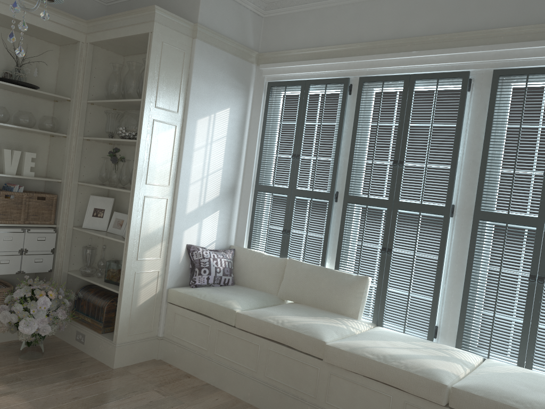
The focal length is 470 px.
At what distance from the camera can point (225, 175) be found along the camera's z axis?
4.37 meters

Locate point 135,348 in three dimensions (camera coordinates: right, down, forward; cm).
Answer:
(-111, 117, 382)

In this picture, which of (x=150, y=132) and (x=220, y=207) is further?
(x=220, y=207)

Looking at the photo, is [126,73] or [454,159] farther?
[126,73]

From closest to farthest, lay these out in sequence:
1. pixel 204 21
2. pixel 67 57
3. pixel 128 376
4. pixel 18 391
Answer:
pixel 18 391, pixel 128 376, pixel 204 21, pixel 67 57

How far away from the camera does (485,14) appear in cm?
329

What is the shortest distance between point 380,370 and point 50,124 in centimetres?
337

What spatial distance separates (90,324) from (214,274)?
3.60 ft

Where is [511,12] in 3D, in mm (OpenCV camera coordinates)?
(1611, -1295, 3185)

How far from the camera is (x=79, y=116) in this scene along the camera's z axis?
4.20m

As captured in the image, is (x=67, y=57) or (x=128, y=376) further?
(x=67, y=57)

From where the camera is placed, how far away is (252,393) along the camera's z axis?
338 centimetres

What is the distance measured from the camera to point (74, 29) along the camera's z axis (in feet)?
13.5

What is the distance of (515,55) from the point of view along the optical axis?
315cm

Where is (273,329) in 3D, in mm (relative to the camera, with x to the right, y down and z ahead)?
(9, 873, 3286)

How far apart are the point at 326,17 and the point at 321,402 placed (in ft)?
10.1

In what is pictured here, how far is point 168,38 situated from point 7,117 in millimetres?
1483

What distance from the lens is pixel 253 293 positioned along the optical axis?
4.00 metres

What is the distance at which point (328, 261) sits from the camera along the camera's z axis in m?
3.99

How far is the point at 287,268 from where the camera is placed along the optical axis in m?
4.06

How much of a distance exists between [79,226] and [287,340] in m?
2.30

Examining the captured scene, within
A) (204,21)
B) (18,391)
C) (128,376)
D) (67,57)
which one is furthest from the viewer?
(67,57)

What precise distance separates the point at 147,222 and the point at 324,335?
1669 millimetres
